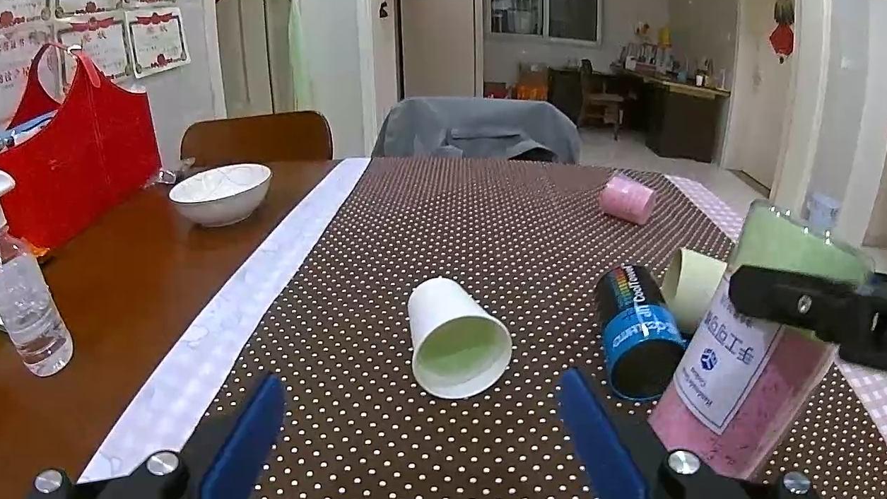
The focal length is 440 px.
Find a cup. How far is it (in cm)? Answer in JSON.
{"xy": [459, 346], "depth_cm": 31.8}
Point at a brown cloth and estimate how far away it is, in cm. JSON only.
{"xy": [417, 495], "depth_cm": 24.2}
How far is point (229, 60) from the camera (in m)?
2.051
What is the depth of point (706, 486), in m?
0.063
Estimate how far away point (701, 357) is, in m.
0.150
